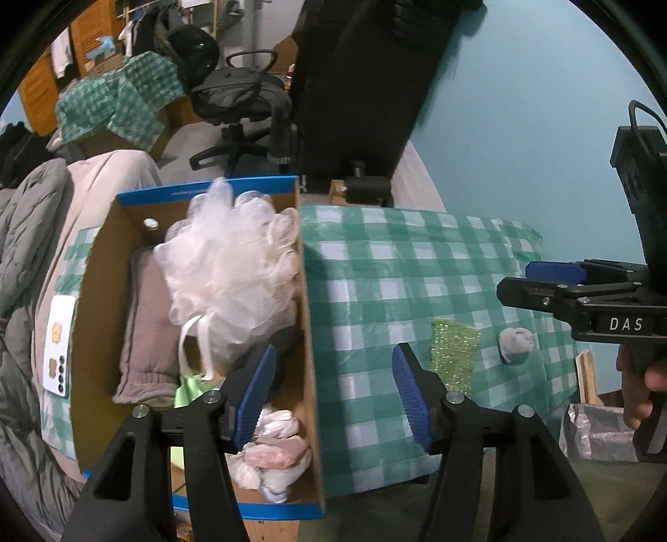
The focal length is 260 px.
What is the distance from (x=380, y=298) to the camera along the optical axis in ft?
1.076

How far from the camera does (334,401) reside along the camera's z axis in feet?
0.870

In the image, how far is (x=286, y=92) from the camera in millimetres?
973

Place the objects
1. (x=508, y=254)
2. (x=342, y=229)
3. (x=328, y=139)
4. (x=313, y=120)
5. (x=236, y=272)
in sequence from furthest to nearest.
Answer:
(x=328, y=139) → (x=313, y=120) → (x=508, y=254) → (x=342, y=229) → (x=236, y=272)

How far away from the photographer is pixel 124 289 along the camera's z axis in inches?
9.23

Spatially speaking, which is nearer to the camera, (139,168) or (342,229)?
(342,229)

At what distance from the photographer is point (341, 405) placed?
264mm

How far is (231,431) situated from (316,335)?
0.232m

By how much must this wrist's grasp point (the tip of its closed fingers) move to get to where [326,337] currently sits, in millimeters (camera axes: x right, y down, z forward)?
(-7, 31, 166)

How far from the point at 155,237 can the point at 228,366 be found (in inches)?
8.22

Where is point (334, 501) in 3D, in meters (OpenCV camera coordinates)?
(0.003, 0.248, 0.209)

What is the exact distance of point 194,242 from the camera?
183 millimetres

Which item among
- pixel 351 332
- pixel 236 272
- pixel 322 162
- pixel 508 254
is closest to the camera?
pixel 236 272

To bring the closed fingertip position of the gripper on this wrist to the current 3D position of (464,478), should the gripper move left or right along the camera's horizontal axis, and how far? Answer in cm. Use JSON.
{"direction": "right", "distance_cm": 3.4}

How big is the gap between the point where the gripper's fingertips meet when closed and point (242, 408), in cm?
6.5

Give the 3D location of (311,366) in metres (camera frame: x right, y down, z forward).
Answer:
(-0.014, 0.060, 0.174)

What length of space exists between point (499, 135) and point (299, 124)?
2.533 ft

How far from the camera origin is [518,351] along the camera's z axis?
0.285 meters

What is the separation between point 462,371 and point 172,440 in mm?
324

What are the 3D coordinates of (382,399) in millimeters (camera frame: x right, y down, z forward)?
(60, 138, 273)

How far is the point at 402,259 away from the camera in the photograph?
1.179ft

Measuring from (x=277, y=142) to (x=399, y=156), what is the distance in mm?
594

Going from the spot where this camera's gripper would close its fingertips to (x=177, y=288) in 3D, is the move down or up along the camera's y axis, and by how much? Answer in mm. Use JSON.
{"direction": "up", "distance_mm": 29}

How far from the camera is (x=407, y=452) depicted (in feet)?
0.807

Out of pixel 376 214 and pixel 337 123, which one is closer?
pixel 376 214

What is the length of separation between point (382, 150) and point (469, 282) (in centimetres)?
91.2

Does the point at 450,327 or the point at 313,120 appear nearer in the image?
the point at 450,327
